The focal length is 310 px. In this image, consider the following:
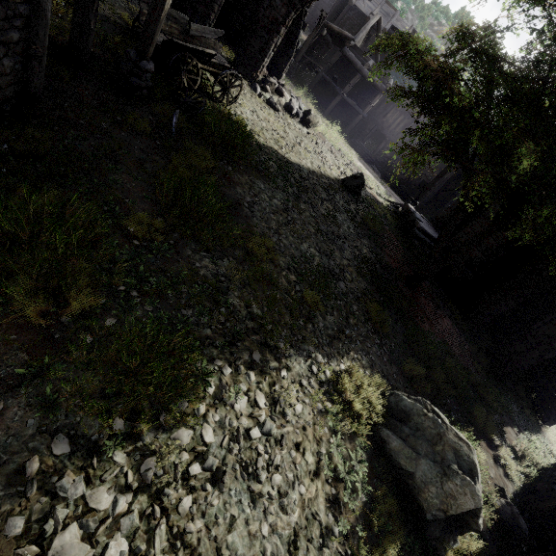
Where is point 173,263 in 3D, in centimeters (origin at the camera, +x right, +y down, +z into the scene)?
(-177, -26, 525)

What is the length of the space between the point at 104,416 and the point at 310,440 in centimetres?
300

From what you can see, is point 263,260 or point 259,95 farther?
point 259,95

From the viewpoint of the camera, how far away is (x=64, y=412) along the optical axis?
3.17 m

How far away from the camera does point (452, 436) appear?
217 inches

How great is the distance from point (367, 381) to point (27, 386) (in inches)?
215

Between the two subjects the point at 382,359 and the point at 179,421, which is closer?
the point at 179,421

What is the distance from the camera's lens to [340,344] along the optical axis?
22.3ft

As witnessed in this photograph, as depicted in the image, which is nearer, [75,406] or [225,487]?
[75,406]

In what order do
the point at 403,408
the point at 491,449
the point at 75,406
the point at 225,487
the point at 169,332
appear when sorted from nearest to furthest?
1. the point at 75,406
2. the point at 225,487
3. the point at 169,332
4. the point at 403,408
5. the point at 491,449

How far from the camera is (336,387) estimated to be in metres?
5.65

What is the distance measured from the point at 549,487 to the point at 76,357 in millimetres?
11116

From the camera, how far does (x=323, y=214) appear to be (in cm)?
1069

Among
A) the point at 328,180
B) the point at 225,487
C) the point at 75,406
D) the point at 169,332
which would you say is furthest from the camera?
the point at 328,180

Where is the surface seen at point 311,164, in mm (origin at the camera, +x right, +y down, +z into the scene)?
(1488, -5035, 13398)

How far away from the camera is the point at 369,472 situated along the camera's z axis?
5183 millimetres

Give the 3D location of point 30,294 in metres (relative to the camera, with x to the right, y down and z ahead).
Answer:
(-2.84, 0.18, 3.55)

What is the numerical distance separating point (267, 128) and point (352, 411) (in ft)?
36.0

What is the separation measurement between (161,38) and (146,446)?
10625 millimetres

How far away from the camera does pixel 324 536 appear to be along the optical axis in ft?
13.6

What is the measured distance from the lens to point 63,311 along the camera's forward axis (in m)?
3.60

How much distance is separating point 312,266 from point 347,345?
2.27 metres

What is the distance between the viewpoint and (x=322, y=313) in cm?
694
